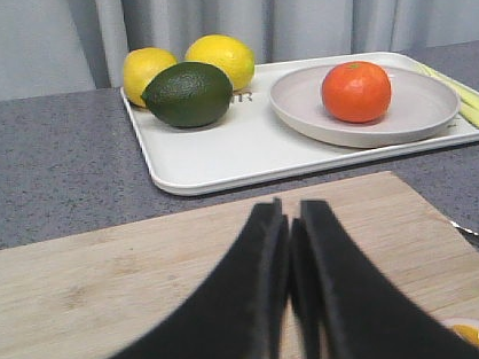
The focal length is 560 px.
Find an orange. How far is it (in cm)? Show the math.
Position in the image: (355, 86)
Edge pixels: (321, 91), (391, 91)
Apparent size = 391 - 321 = 70 px
Real size: about 6.9 cm
Distance = focal length * real size / apparent size = 560 * 6.9 / 70 = 55.2 cm
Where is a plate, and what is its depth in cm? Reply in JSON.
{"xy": [424, 103], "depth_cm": 62.0}
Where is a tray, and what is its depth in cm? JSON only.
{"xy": [249, 148], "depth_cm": 52.3}
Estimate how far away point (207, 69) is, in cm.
54.6
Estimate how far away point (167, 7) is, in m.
0.667
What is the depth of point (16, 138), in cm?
53.7
